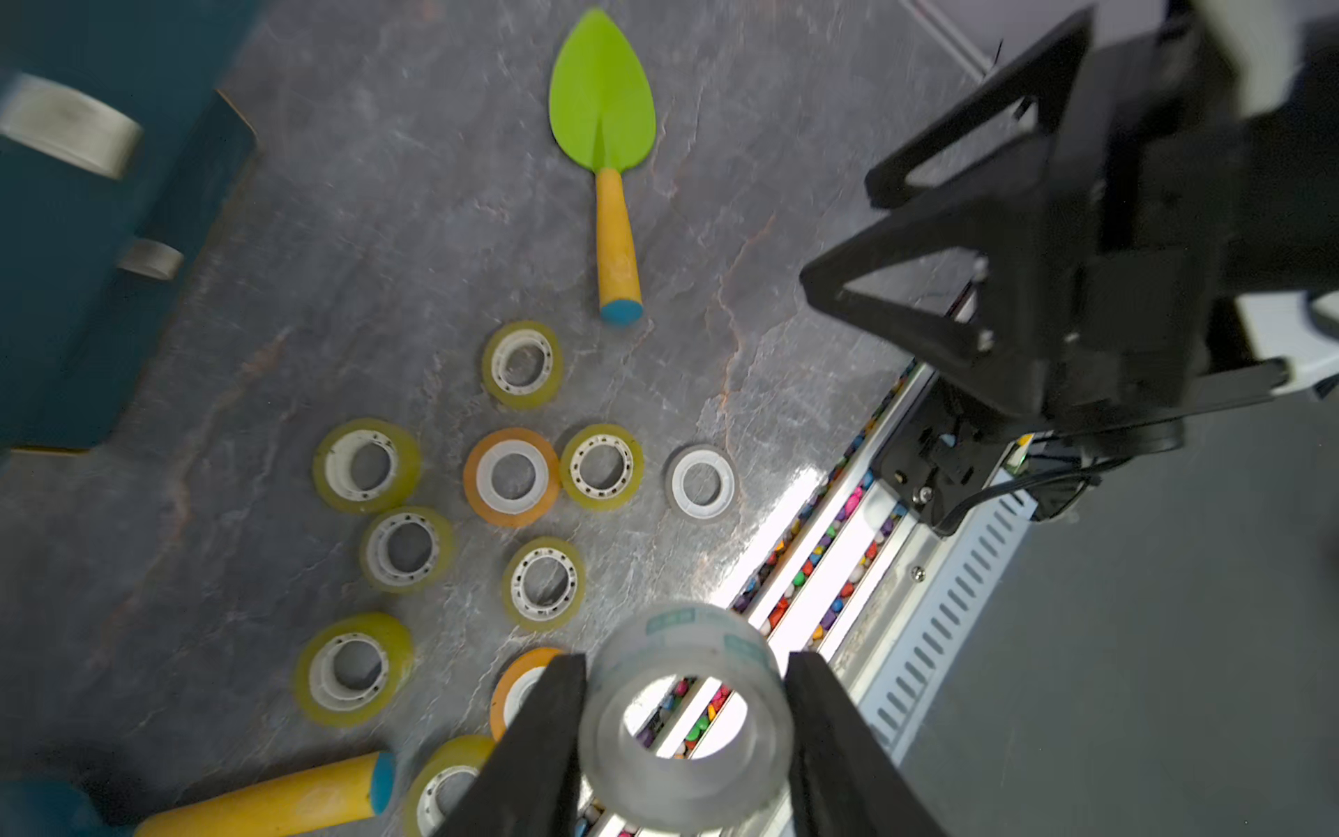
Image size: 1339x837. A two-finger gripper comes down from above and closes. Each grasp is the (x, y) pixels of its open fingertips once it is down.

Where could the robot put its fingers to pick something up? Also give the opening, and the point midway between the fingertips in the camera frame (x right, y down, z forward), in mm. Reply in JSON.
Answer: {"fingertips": [[547, 451], [656, 483]], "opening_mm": 69, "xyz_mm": [-44, 32, 286]}

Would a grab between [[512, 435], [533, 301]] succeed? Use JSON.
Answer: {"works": true}

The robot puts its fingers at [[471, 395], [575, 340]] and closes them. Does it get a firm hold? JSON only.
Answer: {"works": true}

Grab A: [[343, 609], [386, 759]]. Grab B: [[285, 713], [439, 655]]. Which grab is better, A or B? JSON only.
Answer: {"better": "B", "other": "blocked"}

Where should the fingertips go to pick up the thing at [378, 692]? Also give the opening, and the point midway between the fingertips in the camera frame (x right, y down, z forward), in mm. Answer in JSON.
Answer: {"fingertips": [[328, 604], [395, 723]], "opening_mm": 69, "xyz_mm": [-166, 125, 249]}

